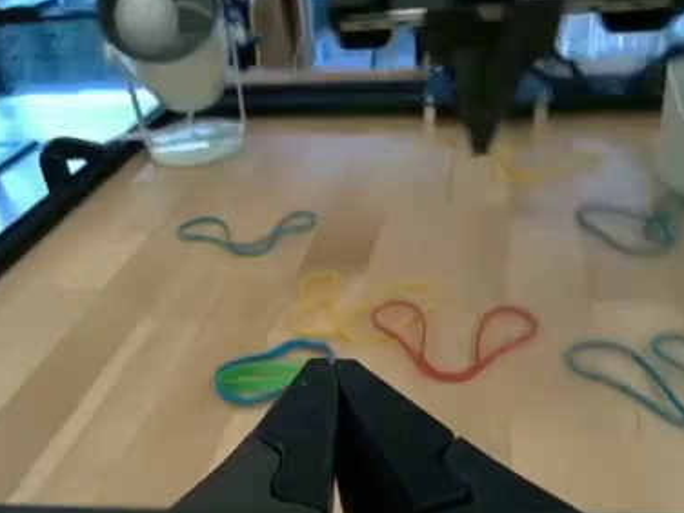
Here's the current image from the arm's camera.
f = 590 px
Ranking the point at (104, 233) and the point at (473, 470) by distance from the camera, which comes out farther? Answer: the point at (104, 233)
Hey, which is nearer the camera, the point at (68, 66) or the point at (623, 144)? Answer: the point at (623, 144)
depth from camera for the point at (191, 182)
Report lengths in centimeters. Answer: 56.5 centimetres
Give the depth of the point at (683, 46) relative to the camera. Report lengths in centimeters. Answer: 57.5 centimetres
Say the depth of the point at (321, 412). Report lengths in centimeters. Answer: 8.1 centimetres
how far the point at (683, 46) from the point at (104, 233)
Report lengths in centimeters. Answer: 53.7 centimetres
